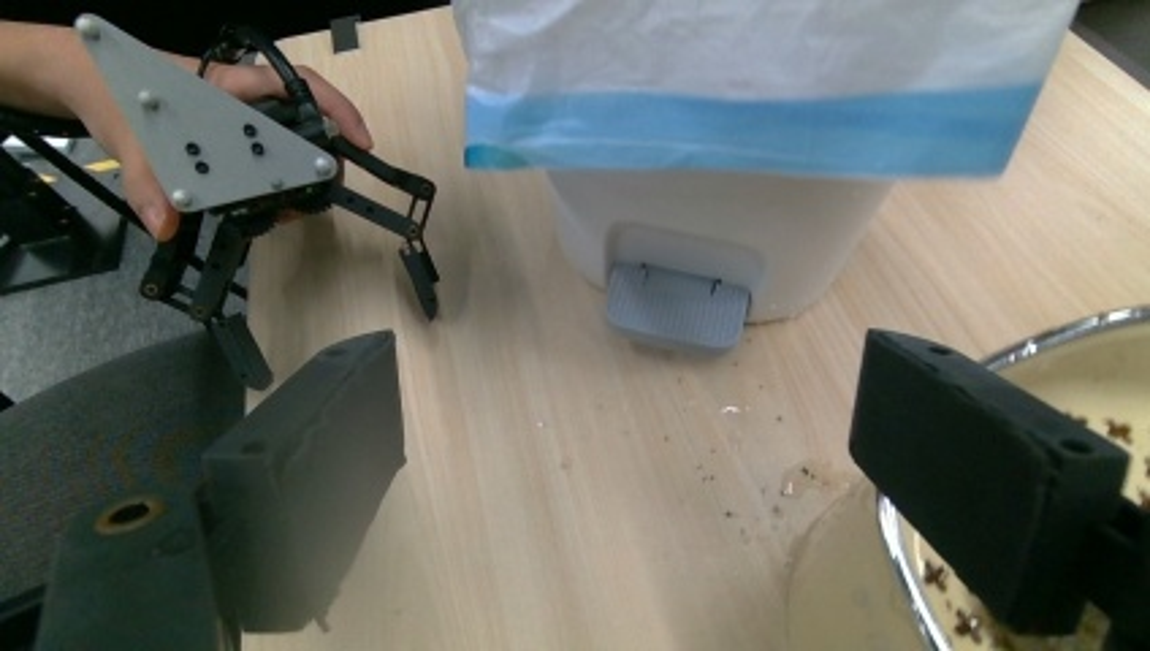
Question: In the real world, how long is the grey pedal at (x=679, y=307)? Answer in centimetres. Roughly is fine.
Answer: 7

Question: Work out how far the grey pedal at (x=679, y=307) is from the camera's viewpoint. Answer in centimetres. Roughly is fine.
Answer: 29

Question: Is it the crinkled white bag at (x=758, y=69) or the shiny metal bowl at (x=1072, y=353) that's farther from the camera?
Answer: shiny metal bowl

